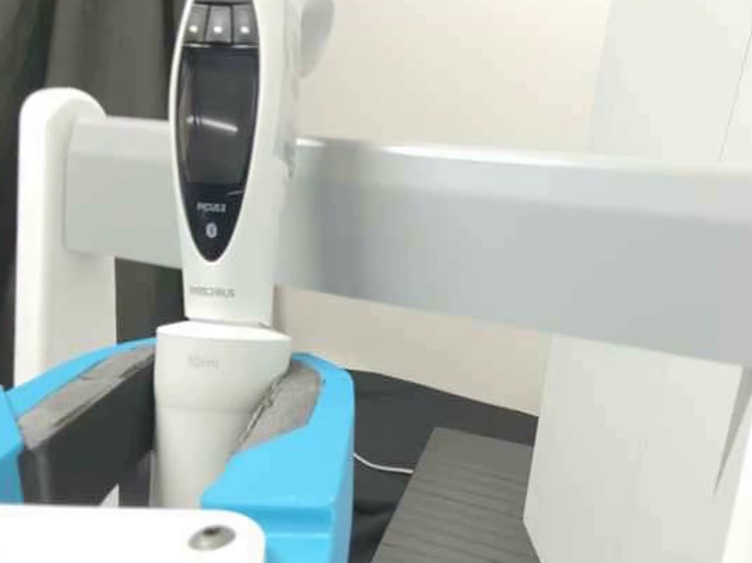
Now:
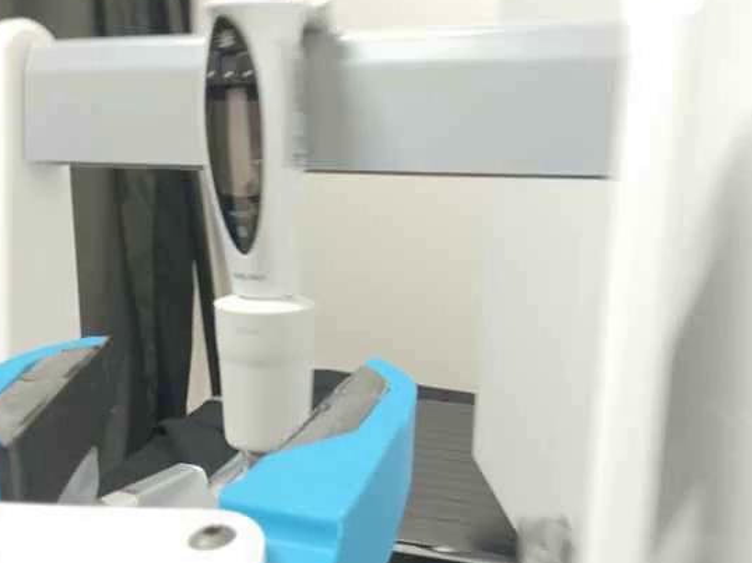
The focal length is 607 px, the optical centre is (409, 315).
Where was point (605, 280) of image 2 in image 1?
[738, 493]
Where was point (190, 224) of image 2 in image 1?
hidden
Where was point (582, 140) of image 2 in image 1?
[722, 316]
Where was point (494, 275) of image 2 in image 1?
[563, 339]
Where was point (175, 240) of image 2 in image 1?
hidden
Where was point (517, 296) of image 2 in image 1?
[590, 374]
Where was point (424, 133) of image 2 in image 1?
[518, 279]
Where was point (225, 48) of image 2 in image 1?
moved
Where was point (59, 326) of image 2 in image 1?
hidden
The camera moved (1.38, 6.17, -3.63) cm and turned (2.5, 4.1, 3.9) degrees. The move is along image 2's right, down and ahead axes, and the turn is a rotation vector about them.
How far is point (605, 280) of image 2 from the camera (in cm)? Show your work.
Same point in image 1: (738, 493)
Lens distortion: small
Without the rotation = (738, 493) rotated by (-2.5, -4.1, -3.9) degrees = (699, 494)
Shift in y = 494 - 280 = 214 px
Pixels from centre = 494 - 315 = 179 px
Depth = (focal length * move down - pixels from centre * move ahead) / shift = (607 * 6.17 - 179 * (-3.63)) / 214 = (3745.19 - (-649.77)) / 214 = 4394.96 / 214 = 20.5 cm
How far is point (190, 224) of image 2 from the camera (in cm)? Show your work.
Same point in image 1: hidden, so can't triangulate
Estimated depth ≈ 120.5 cm
